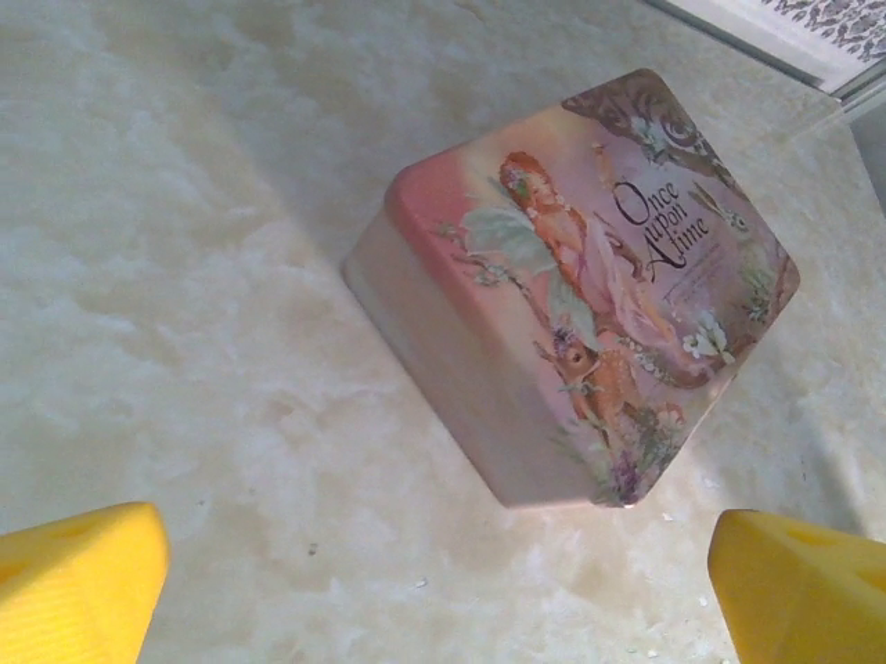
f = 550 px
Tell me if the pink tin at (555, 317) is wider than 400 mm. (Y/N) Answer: N
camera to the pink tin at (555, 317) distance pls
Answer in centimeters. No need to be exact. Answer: About 25 cm from the camera.
